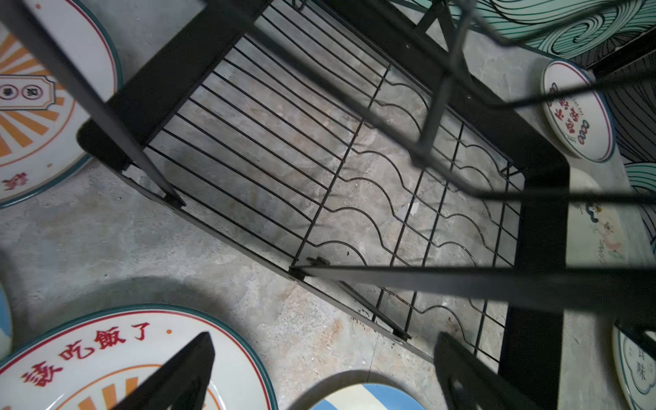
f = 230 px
Prompt: the move, not forward, that aims the claw at the doodled cream plate at x=78, y=369? Answer in a sentence.
Response: To center the doodled cream plate at x=78, y=369 on the tool axis, the gripper moves 16.5 cm left and 7.2 cm down.

Prompt: What's the approach distance from the fingertips to the doodled cream plate at x=78, y=369? Answer in a sentence.
Response: The approach depth from the fingertips to the doodled cream plate at x=78, y=369 is about 3.5 cm.

